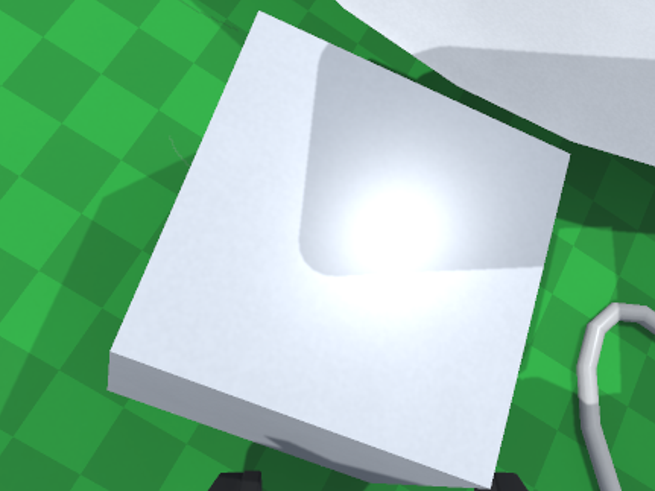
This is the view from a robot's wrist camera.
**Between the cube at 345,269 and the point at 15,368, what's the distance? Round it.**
6 cm

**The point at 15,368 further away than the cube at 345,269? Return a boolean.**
true

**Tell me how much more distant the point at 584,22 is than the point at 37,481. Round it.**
3 cm

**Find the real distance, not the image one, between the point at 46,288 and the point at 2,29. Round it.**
4 cm

